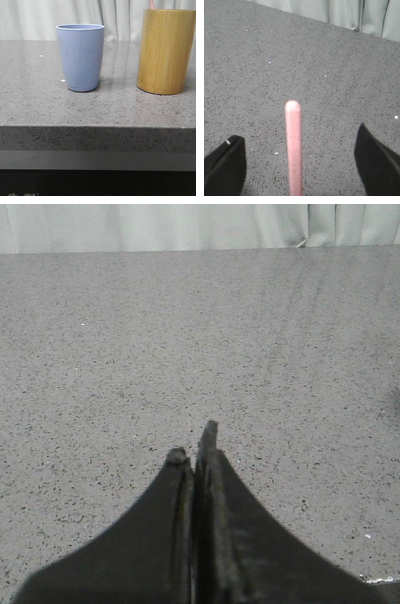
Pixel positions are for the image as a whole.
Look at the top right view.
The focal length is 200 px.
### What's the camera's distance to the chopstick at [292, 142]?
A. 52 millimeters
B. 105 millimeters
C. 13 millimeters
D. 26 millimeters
B.

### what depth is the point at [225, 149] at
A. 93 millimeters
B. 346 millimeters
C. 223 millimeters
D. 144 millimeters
A.

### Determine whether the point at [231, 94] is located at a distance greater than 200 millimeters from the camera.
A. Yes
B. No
A.

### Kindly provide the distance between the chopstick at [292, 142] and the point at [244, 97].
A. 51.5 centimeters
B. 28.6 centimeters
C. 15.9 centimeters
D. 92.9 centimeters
B.

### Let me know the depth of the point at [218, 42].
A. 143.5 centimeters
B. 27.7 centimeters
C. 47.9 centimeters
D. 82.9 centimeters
C.

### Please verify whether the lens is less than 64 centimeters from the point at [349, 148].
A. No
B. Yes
B.

